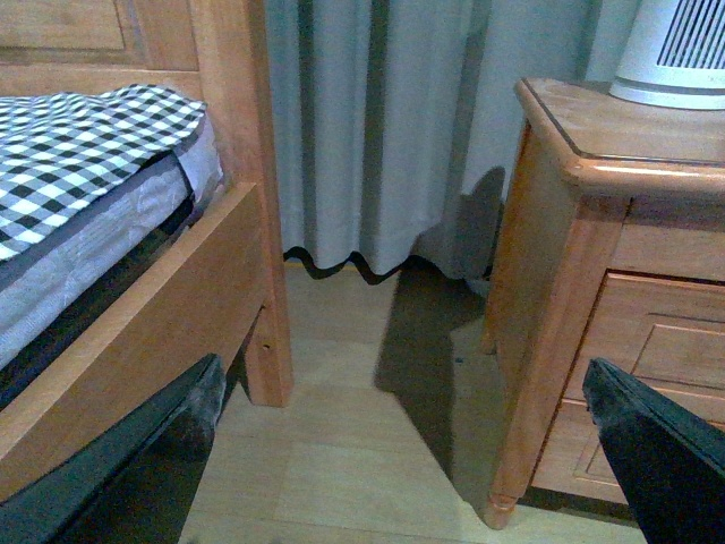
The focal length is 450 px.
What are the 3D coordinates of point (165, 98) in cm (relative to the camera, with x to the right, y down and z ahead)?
(-19.5, -17.9, 44.6)

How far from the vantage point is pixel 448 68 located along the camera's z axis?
82.6 centimetres

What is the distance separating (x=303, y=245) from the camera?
1070 millimetres

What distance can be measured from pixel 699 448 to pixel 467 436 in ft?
2.229

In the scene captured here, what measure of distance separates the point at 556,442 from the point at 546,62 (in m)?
0.631

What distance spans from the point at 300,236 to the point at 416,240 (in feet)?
0.879

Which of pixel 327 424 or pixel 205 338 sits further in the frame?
pixel 327 424

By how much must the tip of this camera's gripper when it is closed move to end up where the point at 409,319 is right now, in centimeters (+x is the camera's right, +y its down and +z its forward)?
(9.2, 6.5, 86.7)

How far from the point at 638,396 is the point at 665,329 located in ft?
1.216

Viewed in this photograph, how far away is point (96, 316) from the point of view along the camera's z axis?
0.311 meters

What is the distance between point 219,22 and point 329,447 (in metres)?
0.571

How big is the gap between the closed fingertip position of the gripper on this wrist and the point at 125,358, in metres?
0.256

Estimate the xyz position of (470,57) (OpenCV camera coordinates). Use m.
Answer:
(0.196, -0.398, 0.810)

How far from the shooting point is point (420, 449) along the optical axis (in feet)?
2.253

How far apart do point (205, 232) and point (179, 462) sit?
358 millimetres

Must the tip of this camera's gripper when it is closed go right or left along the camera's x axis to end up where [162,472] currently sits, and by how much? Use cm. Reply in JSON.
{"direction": "left", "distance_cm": 4.3}

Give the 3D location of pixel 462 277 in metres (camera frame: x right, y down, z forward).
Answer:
(0.225, -0.003, 1.012)

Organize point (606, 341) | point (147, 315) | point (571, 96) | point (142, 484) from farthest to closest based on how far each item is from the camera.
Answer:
point (571, 96), point (606, 341), point (147, 315), point (142, 484)

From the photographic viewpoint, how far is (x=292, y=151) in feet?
3.040

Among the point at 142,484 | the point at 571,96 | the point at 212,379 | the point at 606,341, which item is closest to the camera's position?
the point at 142,484

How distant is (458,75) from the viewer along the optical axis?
0.841 metres

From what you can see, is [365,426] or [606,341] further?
[365,426]

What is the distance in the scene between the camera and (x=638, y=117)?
44.8cm

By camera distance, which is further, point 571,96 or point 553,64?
point 553,64

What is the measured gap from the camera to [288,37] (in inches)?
31.70

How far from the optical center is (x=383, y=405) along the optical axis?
760 millimetres

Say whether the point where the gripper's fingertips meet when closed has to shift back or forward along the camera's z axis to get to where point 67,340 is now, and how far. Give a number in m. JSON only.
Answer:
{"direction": "forward", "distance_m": 0.185}
